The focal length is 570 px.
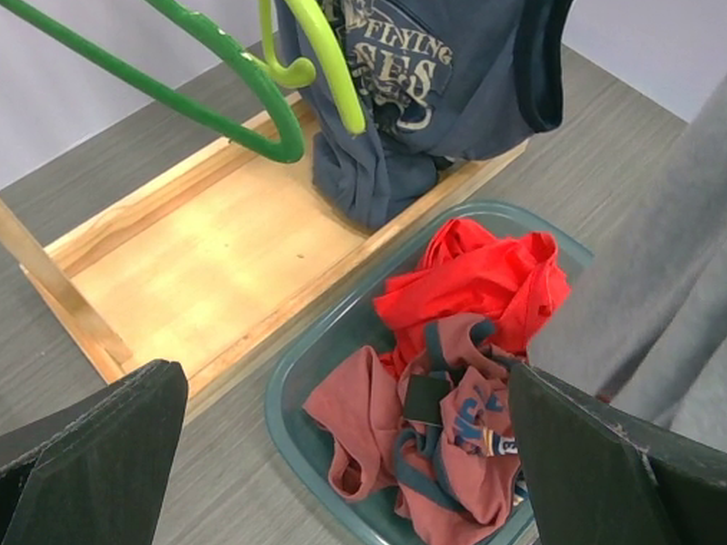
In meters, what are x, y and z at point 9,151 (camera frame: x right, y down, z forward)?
(-0.418, -0.143, 0.663)

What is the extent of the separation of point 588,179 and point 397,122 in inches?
10.93

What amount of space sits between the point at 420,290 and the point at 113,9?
1.566 feet

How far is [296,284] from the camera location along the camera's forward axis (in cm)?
62.8

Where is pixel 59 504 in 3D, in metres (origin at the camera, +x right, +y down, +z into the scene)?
(-0.046, 0.035, 0.083)

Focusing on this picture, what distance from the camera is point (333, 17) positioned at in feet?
1.870

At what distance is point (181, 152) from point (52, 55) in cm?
17.3

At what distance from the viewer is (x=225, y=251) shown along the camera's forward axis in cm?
64.6

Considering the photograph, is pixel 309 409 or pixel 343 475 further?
pixel 309 409

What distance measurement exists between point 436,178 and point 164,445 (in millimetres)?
589

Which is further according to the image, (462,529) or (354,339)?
(354,339)

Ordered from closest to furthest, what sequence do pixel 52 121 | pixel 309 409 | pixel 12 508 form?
pixel 12 508, pixel 309 409, pixel 52 121

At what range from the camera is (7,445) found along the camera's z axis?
0.086 m

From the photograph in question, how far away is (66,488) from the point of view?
0.084 metres

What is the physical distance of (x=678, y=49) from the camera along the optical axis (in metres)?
0.764

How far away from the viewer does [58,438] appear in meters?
0.087

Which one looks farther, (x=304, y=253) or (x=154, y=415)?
(x=304, y=253)

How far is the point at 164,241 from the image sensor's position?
64.9 centimetres

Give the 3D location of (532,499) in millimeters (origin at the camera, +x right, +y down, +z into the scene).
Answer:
(39, 53, 128)

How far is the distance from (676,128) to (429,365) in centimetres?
54.3

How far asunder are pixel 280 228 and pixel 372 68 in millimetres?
208

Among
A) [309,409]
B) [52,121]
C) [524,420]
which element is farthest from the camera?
[52,121]

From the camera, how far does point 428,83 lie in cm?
57.8
